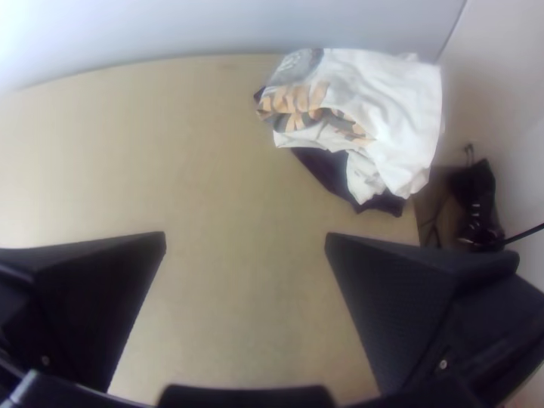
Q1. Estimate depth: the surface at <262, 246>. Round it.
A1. about 36 centimeters

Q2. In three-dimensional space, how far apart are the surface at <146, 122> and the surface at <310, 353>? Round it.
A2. about 46 centimeters

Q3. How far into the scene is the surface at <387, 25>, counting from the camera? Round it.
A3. about 50 centimeters

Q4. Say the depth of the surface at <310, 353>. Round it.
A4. about 31 centimeters

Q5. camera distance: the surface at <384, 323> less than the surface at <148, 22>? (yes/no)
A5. yes

